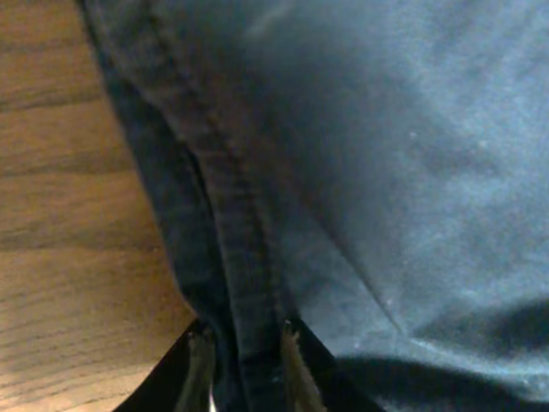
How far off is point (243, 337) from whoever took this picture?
Roughly 97 millimeters.

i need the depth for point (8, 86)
Roughly 79 millimeters.

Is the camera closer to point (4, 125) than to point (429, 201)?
Yes.

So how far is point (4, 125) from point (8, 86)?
Roughly 9 millimeters.

